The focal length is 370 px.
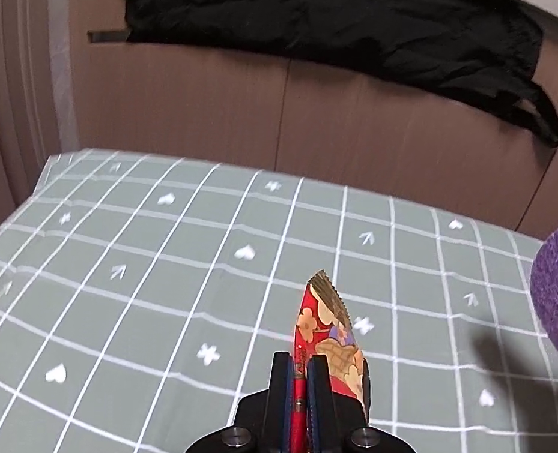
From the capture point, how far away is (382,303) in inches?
10.58

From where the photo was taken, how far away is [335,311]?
0.499ft

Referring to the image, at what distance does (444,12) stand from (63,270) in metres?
0.541

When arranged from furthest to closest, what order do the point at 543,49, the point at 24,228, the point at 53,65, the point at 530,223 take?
the point at 53,65 > the point at 530,223 > the point at 543,49 > the point at 24,228

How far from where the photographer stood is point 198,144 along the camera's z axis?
0.681 m

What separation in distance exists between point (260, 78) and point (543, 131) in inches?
17.76

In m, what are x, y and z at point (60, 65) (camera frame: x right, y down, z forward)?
(-0.466, -0.358, 0.639)

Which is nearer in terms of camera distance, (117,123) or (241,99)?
(241,99)

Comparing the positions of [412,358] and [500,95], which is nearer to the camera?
[412,358]

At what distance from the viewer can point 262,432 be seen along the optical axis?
0.078 metres

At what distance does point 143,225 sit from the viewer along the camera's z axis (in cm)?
31.5

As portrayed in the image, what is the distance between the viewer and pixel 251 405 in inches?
3.62

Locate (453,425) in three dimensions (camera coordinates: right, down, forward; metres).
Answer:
(0.111, 0.124, 0.190)

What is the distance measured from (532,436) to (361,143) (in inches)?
18.97

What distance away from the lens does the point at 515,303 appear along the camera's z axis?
27.9 centimetres

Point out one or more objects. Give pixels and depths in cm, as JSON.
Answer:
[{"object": "grey grid tabletop", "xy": [104, 294], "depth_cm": 24.9}, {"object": "red snack wrapper", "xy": [327, 342], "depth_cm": 13.6}]

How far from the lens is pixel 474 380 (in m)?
0.217

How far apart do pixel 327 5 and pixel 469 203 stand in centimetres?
38.2
